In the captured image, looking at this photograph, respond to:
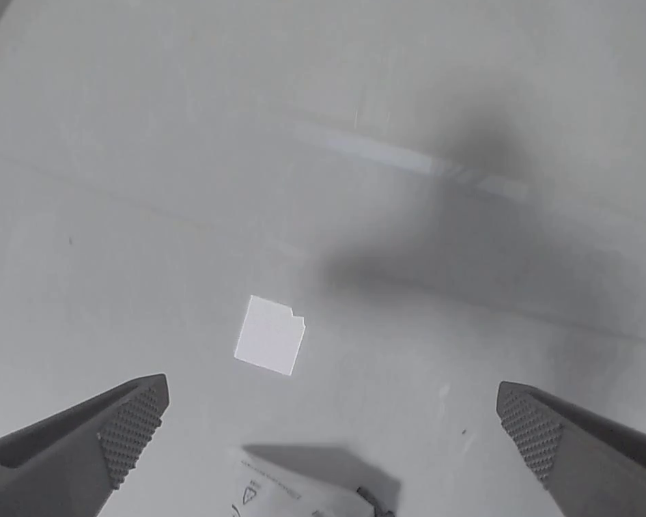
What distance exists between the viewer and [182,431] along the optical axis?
23.2 cm

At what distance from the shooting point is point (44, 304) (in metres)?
0.244

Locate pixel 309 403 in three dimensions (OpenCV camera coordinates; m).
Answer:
(-0.009, 0.096, 0.226)

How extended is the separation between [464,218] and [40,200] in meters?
0.332

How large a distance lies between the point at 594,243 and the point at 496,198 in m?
0.083

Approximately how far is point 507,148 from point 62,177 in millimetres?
344

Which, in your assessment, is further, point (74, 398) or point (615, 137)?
point (74, 398)

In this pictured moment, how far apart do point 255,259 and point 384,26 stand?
195mm

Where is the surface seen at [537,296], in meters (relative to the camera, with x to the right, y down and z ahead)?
(0.143, 0.028, 0.216)

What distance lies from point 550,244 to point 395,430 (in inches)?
6.35

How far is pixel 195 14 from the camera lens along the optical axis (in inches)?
9.38

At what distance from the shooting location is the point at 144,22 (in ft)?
0.794

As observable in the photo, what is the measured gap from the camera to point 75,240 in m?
0.243

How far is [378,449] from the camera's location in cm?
22.2

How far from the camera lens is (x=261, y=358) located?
22.9 cm

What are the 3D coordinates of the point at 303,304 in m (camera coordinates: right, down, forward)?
(-0.013, 0.030, 0.228)

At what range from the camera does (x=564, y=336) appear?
0.214 m

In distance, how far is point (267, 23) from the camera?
0.234 meters

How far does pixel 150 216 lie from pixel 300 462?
199mm
